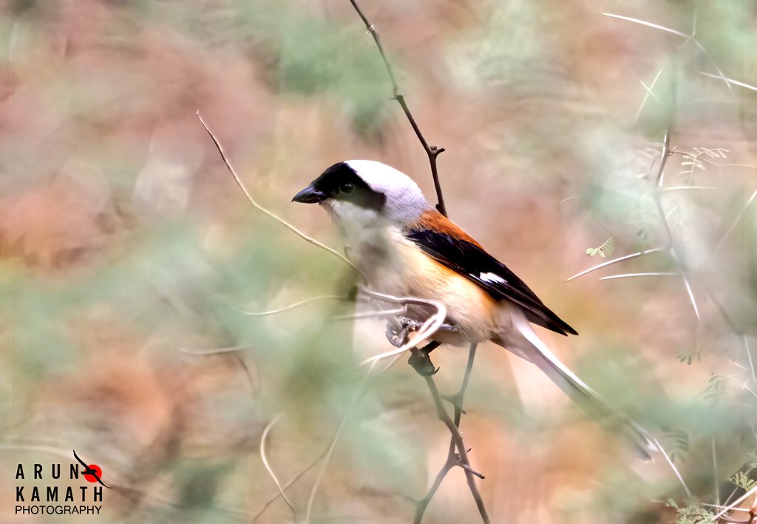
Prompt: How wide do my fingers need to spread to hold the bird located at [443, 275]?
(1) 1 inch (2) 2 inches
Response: 2

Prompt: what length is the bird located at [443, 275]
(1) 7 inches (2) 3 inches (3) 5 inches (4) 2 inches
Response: 1

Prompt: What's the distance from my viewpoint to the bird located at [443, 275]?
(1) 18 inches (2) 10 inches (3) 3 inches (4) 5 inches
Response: 1

